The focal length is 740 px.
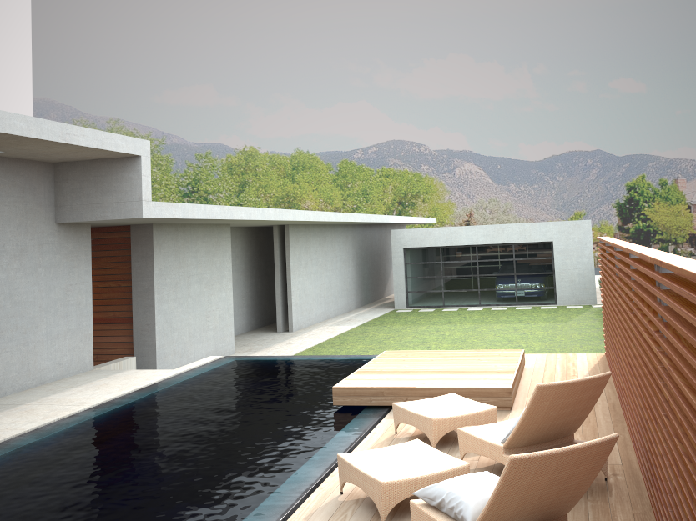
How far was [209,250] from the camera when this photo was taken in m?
16.2

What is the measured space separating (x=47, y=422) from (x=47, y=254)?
330 cm

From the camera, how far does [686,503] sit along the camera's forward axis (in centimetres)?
350

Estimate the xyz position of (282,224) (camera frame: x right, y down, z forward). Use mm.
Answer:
(-1833, -1014, 20786)

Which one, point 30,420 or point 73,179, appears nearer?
point 30,420

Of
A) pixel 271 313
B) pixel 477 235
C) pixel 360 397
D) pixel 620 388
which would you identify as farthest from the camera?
pixel 477 235

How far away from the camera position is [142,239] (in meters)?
14.1

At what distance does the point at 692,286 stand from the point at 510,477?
4.43 feet

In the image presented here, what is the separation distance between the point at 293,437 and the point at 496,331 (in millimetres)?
12151

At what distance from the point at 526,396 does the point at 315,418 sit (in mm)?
2436

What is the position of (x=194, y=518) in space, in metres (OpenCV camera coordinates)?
(-1.08, 1.82, 5.51)

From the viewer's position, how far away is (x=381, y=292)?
100 ft

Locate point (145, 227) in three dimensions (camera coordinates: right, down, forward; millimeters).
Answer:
(-3801, -638, 14035)

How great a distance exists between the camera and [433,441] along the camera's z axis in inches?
264

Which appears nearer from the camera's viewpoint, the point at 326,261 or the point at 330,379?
the point at 330,379

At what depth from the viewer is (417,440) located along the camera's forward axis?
601 cm

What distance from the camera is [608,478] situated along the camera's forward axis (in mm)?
5756

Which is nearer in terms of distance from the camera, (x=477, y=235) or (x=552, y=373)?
(x=552, y=373)

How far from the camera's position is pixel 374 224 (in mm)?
29540

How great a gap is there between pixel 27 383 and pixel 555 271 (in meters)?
17.8

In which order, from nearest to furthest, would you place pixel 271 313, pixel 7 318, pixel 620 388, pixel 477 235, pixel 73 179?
pixel 620 388 → pixel 7 318 → pixel 73 179 → pixel 271 313 → pixel 477 235

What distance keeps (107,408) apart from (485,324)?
12907 mm

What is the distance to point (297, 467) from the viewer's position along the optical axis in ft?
21.4
